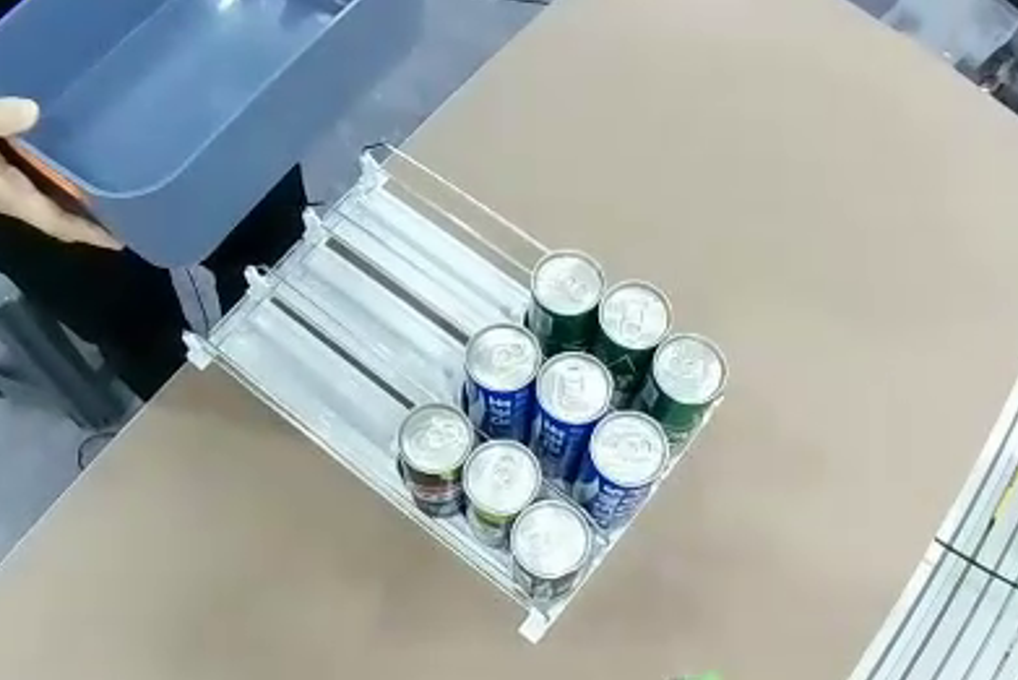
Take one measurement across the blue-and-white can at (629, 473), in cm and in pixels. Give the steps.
Real size ≈ 5.0 cm
Endpoints: (584, 459), (656, 482)
Size in the image = √((656 - 584)² + (482 - 459)²) = 76 px
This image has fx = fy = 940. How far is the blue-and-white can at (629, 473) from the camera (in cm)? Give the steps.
Depth = focal length × real size / size in the image = 940 × 5.0 / 76 = 61.8 cm
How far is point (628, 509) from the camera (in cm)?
65.6
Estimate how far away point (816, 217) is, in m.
0.810
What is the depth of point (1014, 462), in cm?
85.2
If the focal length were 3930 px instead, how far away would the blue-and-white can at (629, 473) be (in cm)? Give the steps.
Depth = focal length × real size / size in the image = 3930 × 5.0 / 76 = 258.6 cm
